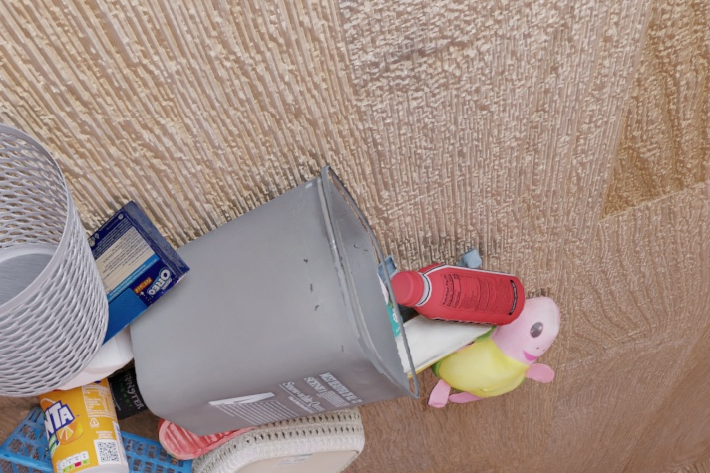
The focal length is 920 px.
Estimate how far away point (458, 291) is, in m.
0.98
